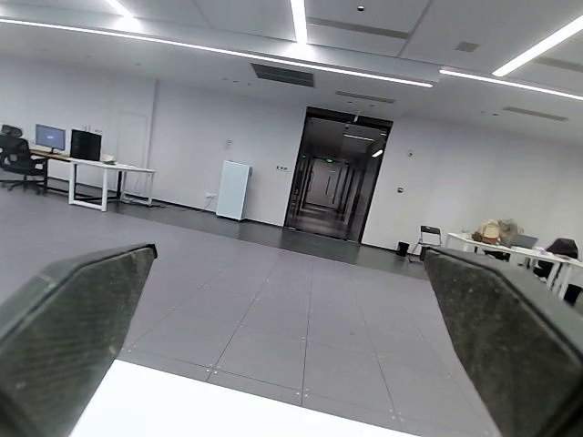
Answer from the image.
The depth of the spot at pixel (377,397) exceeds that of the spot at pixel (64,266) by 125.5cm.
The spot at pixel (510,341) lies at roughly 6.2cm from the camera.
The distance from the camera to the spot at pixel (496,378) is 6.7cm.
